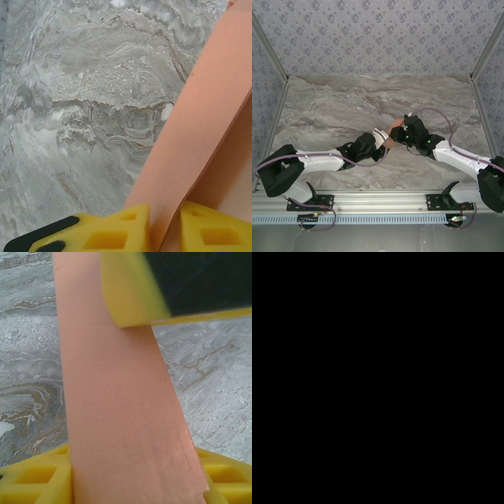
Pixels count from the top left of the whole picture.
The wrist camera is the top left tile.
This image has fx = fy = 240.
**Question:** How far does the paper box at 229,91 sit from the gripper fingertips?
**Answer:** It measures 5.2cm.

